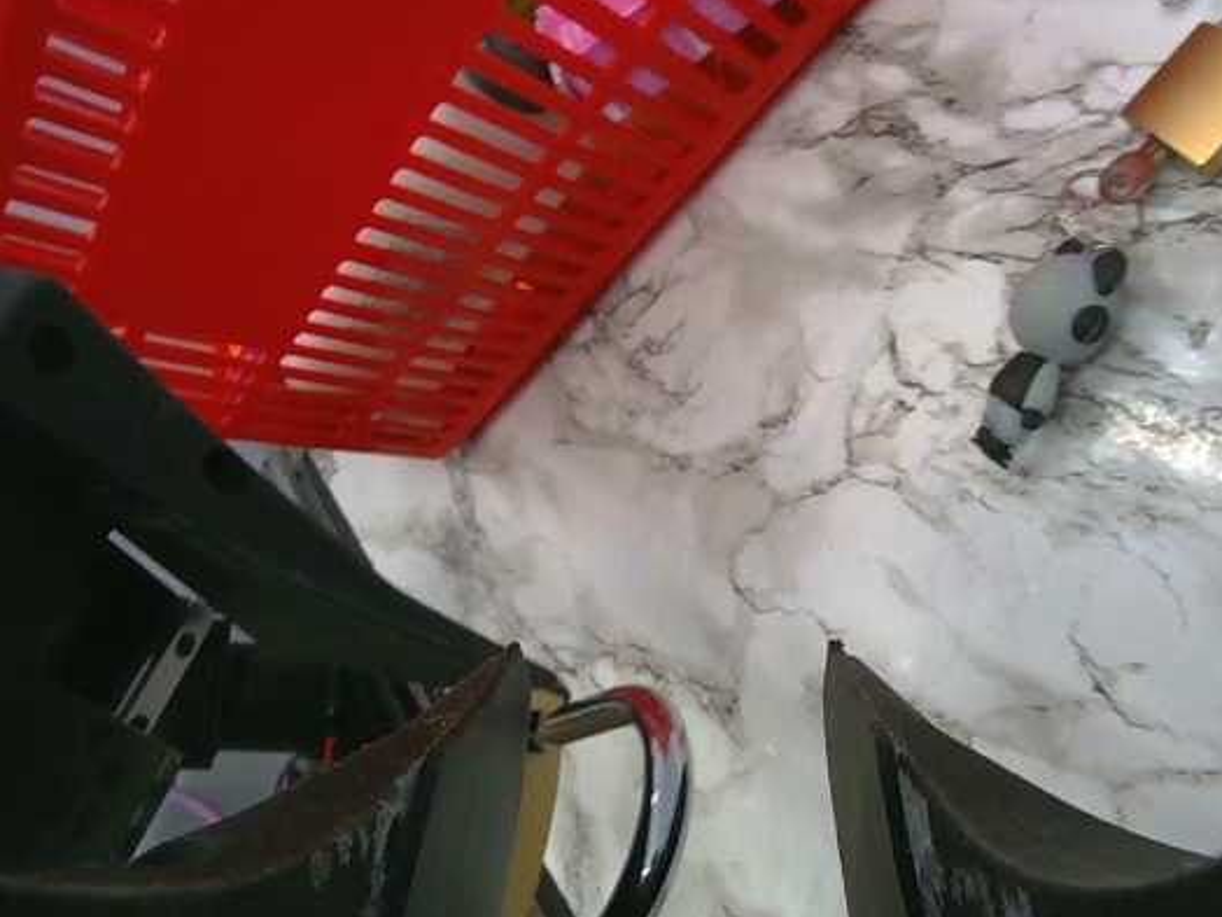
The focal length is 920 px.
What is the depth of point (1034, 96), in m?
0.261
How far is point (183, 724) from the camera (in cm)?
47.2
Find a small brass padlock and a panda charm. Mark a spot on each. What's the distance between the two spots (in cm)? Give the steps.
Small brass padlock: pixel (1216, 94), depth ~ 20.9 cm
Panda charm: pixel (1066, 299), depth ~ 21.9 cm
Difference across the image ~ 5.5 cm
Depth difference = 21.9 - 20.9 = 1.0 cm
Straight-line distance = sqrt(difference across the image**2 + depth difference**2) = sqrt(5.5**2 + 1.0**2) = 5.6 cm
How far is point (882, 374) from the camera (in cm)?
28.6
